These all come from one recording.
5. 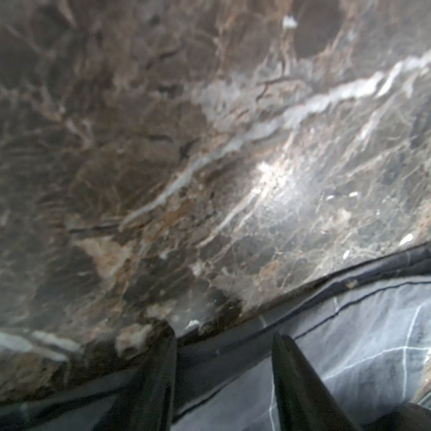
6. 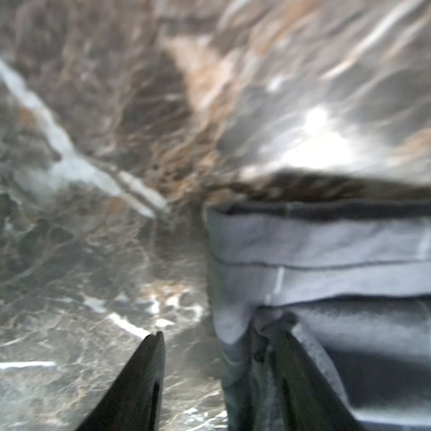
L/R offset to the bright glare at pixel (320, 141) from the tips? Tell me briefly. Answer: Should be 0.024 metres to the right.
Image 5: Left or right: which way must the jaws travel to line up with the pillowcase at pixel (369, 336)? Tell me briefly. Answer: Looks like right.
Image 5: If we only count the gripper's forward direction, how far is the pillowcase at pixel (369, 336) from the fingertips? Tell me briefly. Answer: Approximately 0.028 metres.
